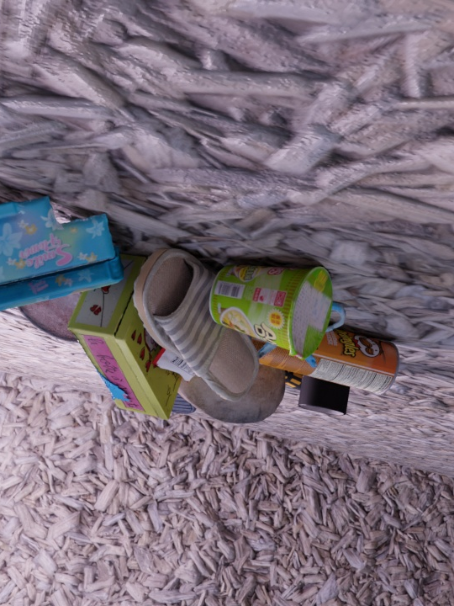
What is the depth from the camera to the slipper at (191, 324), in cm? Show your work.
Opposite edges: (140, 269), (257, 376)
Actual size parallel to the image plane ≈ 18.6 cm
Apparent size = √((257 − 140)² + (376 − 269)²) = 159 px
Focal length ≈ 770 px
Depth = focal length × actual size ÷ apparent size = 770 × 18.6 ÷ 159 = 90.1 cm
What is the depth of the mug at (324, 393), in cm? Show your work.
Opposite edges: (299, 390), (348, 401)
Actual size parallel to the image plane ≈ 8.4 cm
Apparent size = √((348 − 299)² + (401 − 390)²) = 50 px
Depth = focal length × actual size ÷ apparent size = 770 × 8.4 ÷ 50 = 129.4 cm
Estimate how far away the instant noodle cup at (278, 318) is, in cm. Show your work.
Opposite edges: (209, 308), (333, 308)
Actual size parallel to the image plane ≈ 13.4 cm
Apparent size = 333 − 209 = 124 px
Depth = focal length × actual size ÷ apparent size = 770 × 13.4 ÷ 124 = 83.2 cm
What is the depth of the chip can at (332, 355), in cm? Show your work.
Opposite edges: (269, 351), (394, 381)
Actual size parallel to the image plane ≈ 17.5 cm
Apparent size = √((394 − 269)² + (381 − 351)²) = 129 px
Depth = focal length × actual size ÷ apparent size = 770 × 17.5 ÷ 129 = 104.5 cm
